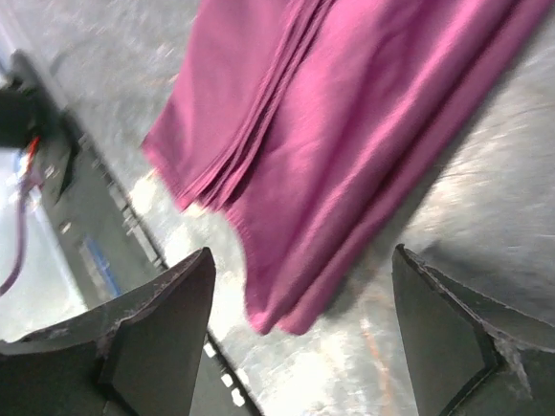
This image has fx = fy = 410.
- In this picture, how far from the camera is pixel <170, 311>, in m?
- I'd estimate 0.102 meters.
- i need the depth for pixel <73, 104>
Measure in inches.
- Its depth is about 15.3 inches.
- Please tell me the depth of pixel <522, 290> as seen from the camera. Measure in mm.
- Its depth is about 127 millimeters.
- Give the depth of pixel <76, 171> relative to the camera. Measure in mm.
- Maybe 381 millimeters.
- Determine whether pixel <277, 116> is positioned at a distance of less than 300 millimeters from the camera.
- yes
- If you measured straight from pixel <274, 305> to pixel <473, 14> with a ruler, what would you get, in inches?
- Approximately 5.1 inches.
